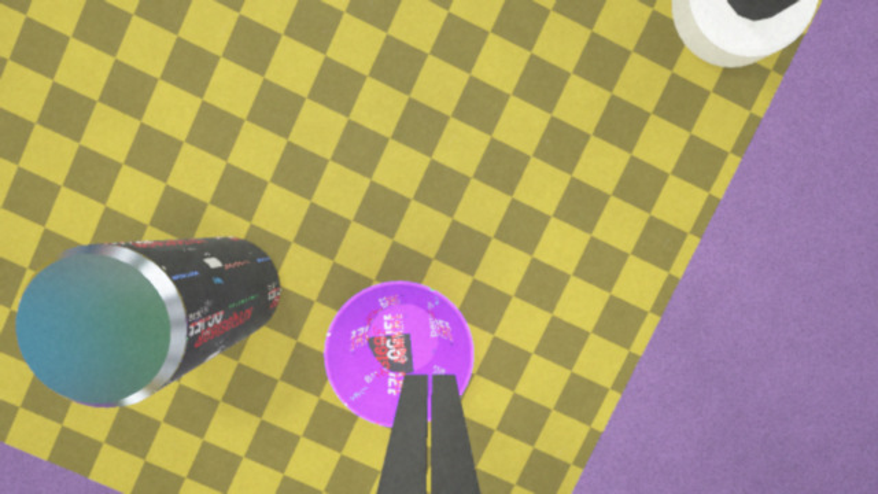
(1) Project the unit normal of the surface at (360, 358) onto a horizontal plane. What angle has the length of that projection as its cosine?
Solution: 32°.
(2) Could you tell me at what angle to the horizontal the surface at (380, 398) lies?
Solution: 60°.
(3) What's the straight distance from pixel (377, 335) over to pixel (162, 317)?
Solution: 138 millimeters.
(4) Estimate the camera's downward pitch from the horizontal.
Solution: 86°.
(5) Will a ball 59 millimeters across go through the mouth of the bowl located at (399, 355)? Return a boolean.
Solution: True
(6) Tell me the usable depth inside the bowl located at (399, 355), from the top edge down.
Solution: 35 millimeters.
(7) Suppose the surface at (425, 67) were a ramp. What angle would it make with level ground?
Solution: 0°.
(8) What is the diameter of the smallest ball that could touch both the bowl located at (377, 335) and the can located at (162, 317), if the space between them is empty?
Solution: 46 millimeters.
